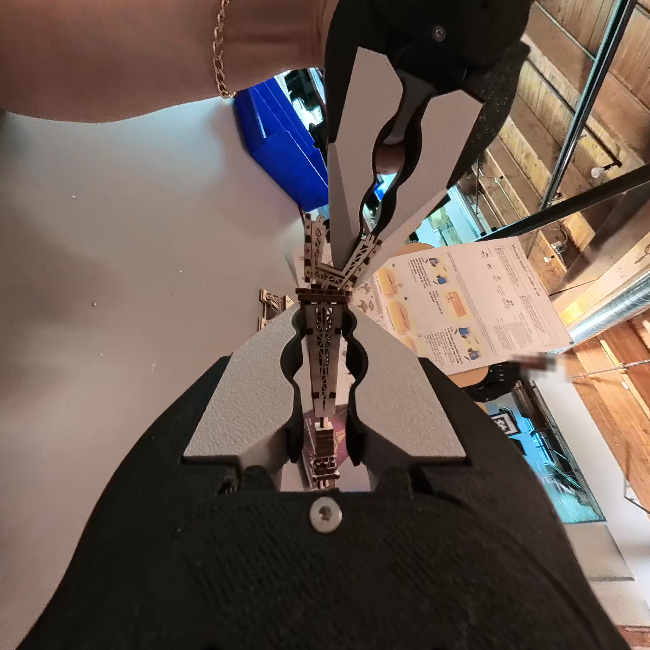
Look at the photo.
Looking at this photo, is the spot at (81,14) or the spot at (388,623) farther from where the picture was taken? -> The spot at (81,14)
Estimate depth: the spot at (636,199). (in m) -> Approx. 2.40 metres
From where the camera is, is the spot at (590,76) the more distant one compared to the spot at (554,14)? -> No
